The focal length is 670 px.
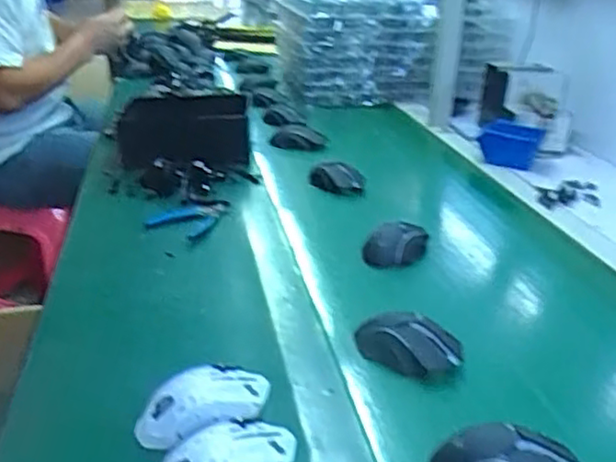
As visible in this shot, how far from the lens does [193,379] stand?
57.1cm

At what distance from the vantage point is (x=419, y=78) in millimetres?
1627

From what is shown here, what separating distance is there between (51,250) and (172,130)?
62.7 cm

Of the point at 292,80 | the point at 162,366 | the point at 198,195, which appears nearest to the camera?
the point at 162,366

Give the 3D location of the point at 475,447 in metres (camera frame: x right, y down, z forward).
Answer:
(0.132, 0.170, 0.512)

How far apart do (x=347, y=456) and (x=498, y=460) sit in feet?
0.382

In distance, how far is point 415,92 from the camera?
164.7 cm

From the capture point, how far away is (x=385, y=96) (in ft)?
5.441

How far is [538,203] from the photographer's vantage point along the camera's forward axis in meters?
1.059

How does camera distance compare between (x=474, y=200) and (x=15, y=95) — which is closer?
(x=474, y=200)

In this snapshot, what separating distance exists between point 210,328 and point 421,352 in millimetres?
226

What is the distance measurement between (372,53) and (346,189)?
0.644m

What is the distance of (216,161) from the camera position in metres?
1.116

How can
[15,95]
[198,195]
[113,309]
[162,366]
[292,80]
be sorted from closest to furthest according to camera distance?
1. [162,366]
2. [113,309]
3. [198,195]
4. [15,95]
5. [292,80]

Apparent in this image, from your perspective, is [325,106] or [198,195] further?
[325,106]

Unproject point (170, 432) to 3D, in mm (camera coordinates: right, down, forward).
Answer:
(-112, 164, 542)

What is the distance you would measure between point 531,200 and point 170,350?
2.116 feet

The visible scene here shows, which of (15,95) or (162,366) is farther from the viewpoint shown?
(15,95)

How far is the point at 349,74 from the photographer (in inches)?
64.24

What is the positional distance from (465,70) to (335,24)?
34.6cm

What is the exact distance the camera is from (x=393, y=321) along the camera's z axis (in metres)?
0.672

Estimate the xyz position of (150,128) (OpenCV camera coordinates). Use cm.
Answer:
(-29.5, -19.2, 127.6)

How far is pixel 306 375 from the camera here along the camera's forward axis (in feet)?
2.077
